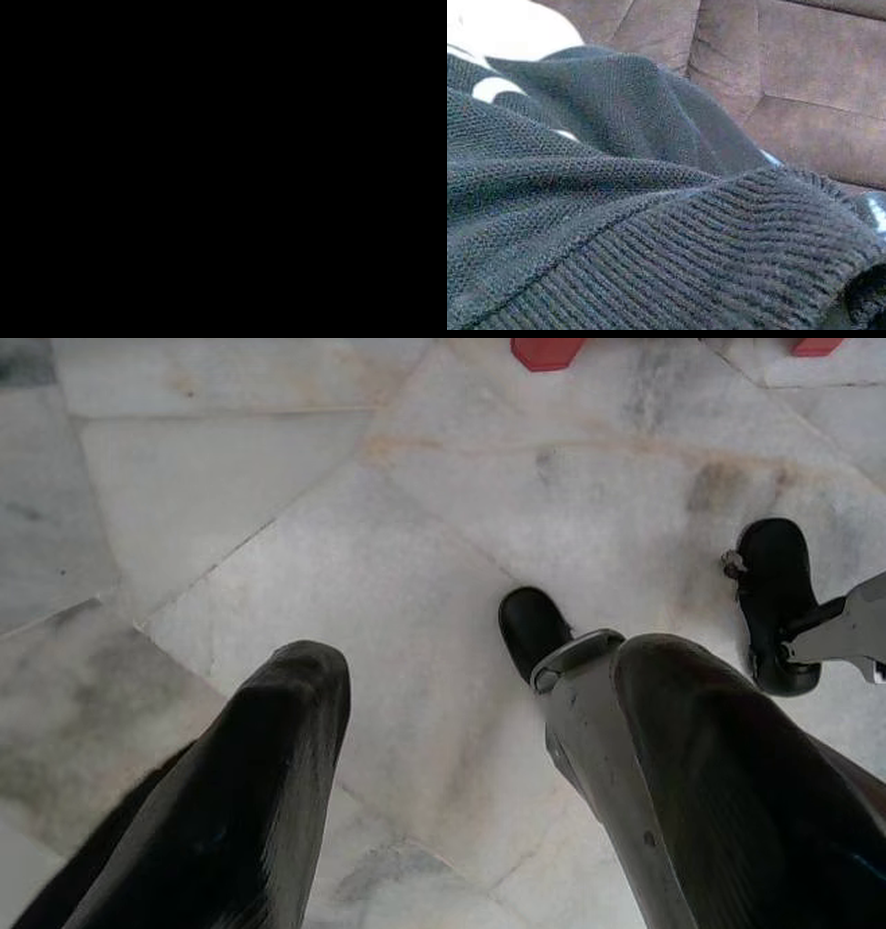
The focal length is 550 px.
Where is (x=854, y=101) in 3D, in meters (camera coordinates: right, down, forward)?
(0.330, -0.112, 0.933)

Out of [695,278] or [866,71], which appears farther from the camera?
[866,71]

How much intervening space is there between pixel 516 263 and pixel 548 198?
2.2 cm

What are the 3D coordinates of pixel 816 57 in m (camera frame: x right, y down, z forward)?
(0.268, -0.192, 0.959)

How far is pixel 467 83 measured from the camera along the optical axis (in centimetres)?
14.9

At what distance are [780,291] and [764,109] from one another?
94.0cm

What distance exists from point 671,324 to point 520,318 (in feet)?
0.076

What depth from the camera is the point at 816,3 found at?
975 mm

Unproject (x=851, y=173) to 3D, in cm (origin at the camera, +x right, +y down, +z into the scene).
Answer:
(33.2, 1.3, 94.4)

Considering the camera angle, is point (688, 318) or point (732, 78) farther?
point (732, 78)

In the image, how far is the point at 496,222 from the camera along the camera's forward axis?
0.312ft

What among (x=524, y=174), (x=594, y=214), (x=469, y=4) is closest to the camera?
(x=594, y=214)

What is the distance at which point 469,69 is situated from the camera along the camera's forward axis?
153 millimetres

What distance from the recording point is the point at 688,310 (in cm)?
6.5

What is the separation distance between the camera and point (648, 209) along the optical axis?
0.080m

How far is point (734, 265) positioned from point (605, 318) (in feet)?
0.061

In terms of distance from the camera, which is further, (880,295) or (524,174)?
(524,174)

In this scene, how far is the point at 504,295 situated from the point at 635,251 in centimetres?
2.0

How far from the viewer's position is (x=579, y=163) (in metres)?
0.108

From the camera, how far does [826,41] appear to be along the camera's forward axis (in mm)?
960

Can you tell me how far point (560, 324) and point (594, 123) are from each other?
0.087m

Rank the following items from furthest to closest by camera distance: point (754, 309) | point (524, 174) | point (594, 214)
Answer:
point (524, 174) → point (594, 214) → point (754, 309)

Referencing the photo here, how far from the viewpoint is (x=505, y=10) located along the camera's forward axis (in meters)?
0.867
